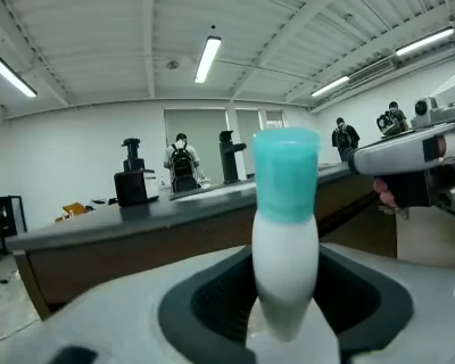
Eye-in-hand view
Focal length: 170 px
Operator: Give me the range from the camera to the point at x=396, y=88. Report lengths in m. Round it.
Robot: 2.51 meters
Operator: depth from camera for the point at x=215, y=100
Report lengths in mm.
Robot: 4442 millimeters
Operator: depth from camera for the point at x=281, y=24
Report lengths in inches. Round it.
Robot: 75 inches
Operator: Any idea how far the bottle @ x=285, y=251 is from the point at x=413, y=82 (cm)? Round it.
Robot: 519 centimeters
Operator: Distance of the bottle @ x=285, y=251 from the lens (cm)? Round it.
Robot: 7 centimeters
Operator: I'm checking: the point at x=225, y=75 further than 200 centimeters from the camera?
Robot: yes
